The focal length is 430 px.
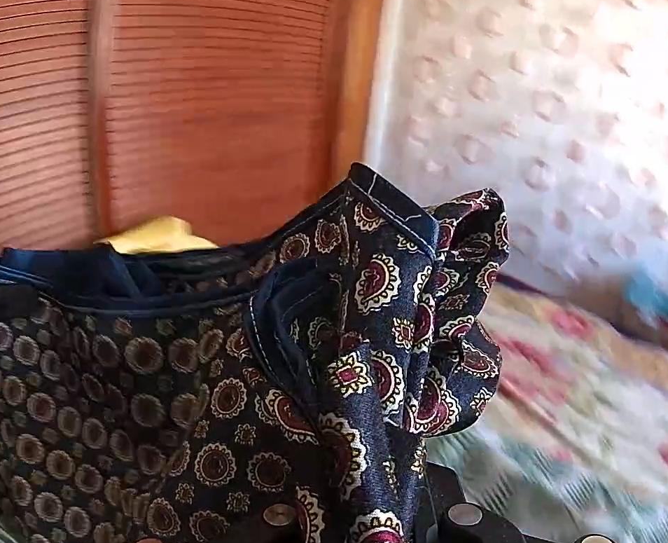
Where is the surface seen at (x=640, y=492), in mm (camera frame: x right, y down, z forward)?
(580, 408, 588)

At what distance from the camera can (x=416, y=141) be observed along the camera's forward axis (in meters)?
2.15

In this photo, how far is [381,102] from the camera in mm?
2185

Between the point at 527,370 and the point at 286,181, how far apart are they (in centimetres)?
82.5

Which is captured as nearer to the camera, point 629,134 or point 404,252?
point 404,252

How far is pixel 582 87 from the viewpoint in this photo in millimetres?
1545

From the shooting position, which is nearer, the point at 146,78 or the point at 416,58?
the point at 146,78

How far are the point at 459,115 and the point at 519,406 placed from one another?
5.201ft

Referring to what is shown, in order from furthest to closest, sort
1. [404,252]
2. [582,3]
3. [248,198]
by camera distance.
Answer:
[582,3] → [248,198] → [404,252]

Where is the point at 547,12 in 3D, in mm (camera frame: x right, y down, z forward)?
(918, -1210, 1526)

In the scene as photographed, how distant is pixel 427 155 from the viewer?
84.03 inches

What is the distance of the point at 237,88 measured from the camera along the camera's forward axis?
3.168 feet

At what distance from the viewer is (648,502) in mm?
569

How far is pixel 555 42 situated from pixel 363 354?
2045mm

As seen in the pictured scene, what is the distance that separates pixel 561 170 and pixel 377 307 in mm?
1961

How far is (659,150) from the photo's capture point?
140.1cm

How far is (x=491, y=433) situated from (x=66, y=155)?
0.92m

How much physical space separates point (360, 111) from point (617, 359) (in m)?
1.08

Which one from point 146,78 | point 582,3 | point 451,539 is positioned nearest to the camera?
point 451,539

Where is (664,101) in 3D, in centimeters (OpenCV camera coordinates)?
(134.9, -77.3, 132.0)

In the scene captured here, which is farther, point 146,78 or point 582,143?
point 582,143

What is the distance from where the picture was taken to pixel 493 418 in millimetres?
708

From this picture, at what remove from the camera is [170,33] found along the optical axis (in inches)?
30.18
